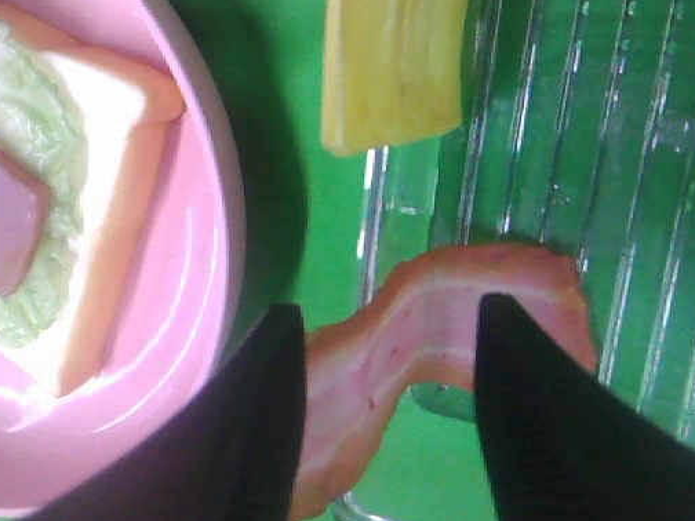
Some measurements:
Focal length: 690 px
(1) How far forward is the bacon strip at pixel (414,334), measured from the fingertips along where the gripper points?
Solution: 55 mm
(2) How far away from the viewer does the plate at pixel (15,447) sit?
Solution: 241 mm
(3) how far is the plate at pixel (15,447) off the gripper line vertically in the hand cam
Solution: 103 mm down
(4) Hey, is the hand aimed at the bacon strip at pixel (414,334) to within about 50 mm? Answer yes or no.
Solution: Yes
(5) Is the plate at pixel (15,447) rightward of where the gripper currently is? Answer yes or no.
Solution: No
